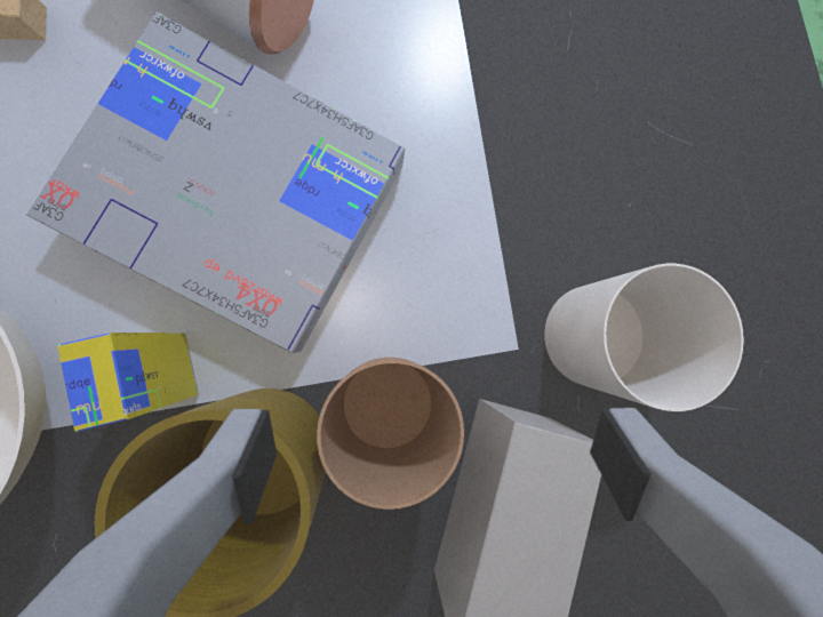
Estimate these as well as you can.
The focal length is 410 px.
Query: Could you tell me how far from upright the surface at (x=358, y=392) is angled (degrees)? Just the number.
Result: 90
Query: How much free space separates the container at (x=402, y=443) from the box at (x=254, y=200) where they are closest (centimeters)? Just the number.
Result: 3.5
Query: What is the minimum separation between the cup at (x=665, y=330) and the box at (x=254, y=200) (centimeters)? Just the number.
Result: 13.8
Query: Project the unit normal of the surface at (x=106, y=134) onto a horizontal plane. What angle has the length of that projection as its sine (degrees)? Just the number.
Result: 0
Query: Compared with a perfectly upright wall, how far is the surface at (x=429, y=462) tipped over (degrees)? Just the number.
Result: 2
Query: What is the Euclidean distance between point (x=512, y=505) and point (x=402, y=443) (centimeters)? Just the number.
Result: 8.6
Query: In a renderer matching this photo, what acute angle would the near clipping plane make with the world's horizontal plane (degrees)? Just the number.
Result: 6
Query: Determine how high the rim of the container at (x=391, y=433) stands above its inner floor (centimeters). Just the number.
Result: 7.9
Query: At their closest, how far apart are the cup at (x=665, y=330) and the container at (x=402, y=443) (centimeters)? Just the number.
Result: 8.0
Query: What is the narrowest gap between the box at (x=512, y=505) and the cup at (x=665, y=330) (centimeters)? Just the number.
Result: 2.9
